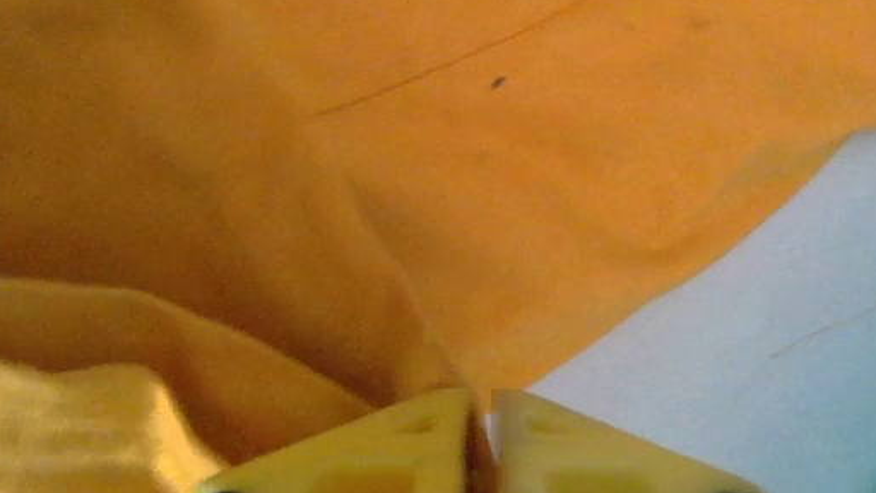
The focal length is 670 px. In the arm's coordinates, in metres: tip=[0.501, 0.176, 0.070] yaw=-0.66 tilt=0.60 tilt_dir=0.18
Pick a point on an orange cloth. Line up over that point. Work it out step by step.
Orange cloth: at (399, 74)
Where the gripper would land: (432, 379)
Gap right in the picture: about 0.000 m
Gap up in the picture: about 0.053 m
Picture right, in the arm's axes = (cos(yaw), sin(yaw)) = (cos(-0.66), sin(-0.66)) = (0.790, -0.613)
Picture up, in the arm's axes = (-sin(yaw), cos(yaw)) = (0.613, 0.790)
Move = gap right * picture right + gap up * picture up = 0.000 * (0.790, -0.613) + 0.053 * (0.613, 0.790) = (0.032, 0.042) m
Goal = tip + move = (0.501, 0.176) + (0.032, 0.042) = (0.533, 0.218) m
Distance to move = sqrt(0.032^2 + 0.042^2) = 0.053 m
Lined up already (within 0.02 m)? 0.053 >= 0.02, so no
